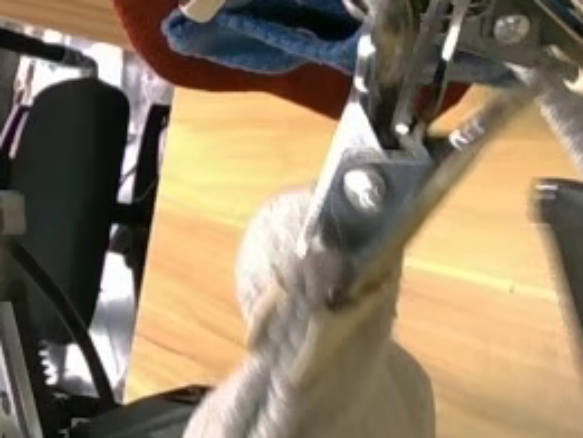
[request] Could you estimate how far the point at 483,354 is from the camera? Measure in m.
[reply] 0.413
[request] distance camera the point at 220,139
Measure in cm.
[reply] 64.5
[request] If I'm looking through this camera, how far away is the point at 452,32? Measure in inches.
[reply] 4.0
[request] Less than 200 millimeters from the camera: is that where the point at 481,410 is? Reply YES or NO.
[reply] NO
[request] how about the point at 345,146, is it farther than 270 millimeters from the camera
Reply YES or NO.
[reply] NO
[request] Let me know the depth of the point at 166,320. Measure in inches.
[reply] 26.6
